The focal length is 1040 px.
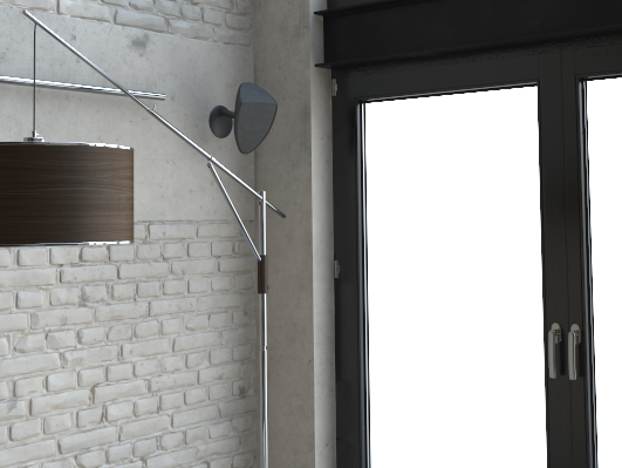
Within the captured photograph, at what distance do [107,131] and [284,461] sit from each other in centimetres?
165

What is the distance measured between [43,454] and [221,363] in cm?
93

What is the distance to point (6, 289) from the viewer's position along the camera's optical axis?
379 centimetres

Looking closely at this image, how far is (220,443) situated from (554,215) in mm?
1765

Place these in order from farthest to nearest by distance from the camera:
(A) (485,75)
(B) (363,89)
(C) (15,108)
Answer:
(B) (363,89)
(A) (485,75)
(C) (15,108)

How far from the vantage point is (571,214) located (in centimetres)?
387

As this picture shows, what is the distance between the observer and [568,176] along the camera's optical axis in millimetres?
3871

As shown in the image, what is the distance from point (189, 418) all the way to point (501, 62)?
1957 mm

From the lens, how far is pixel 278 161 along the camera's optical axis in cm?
465

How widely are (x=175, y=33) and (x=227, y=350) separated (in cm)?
139

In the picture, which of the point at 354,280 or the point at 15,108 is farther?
the point at 354,280

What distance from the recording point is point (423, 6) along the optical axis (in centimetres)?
423

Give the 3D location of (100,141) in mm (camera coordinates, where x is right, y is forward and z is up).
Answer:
(-818, 4087, 364)

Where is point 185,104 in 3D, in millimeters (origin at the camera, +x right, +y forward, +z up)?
(-531, 4422, 550)

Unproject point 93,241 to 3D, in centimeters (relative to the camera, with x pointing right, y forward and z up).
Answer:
(-58, 283, -2)

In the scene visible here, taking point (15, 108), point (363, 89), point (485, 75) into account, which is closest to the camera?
point (15, 108)

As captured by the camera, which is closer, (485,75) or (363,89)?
(485,75)

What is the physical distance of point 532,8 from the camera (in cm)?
391

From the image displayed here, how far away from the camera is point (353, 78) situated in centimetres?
453

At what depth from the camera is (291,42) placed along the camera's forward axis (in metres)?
4.59

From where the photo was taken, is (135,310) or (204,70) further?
(204,70)

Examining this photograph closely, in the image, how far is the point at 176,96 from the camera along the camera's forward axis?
14.4 feet

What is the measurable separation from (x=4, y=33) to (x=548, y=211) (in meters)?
2.12
